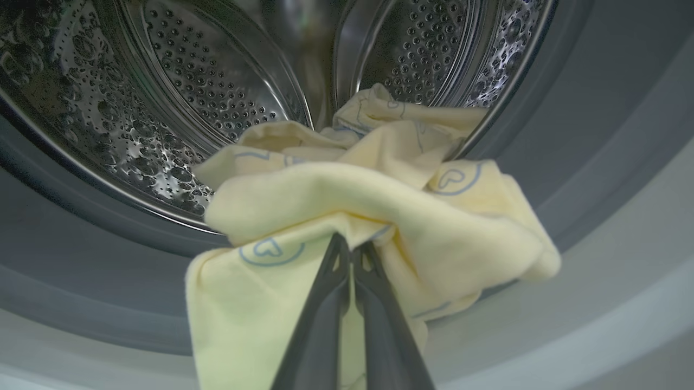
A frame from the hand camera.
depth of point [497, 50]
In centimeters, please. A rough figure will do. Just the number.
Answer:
31
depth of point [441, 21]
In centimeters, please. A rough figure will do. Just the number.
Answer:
35
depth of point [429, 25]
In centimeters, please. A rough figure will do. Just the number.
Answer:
35
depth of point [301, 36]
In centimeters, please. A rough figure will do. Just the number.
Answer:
36
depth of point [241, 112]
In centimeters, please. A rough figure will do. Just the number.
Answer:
41
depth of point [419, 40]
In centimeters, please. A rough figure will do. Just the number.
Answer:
36
